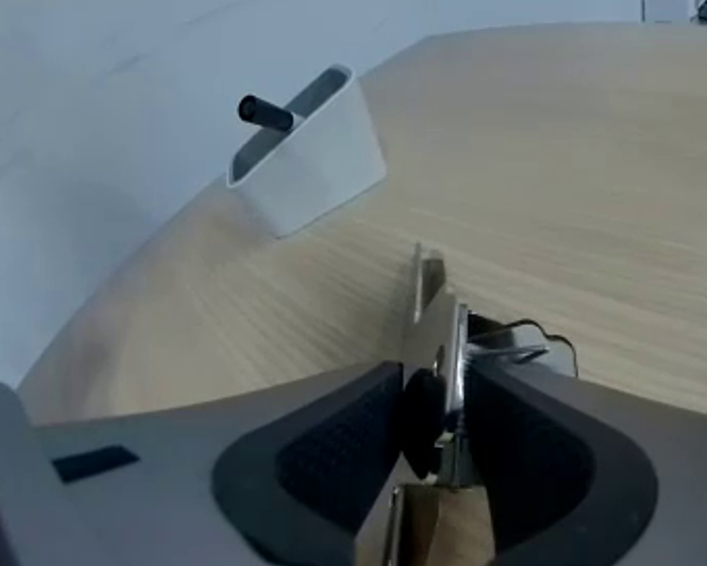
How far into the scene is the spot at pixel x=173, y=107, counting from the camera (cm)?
Around 50.9 cm.
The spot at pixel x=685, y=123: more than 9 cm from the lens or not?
yes
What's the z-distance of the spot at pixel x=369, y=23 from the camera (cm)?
Roughly 54.8 cm from the viewpoint.
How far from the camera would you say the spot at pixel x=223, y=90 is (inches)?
20.8 in or so.
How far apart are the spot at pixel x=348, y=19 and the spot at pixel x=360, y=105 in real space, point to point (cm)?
Roughly 52.6 cm.
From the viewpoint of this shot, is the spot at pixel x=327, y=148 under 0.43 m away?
yes
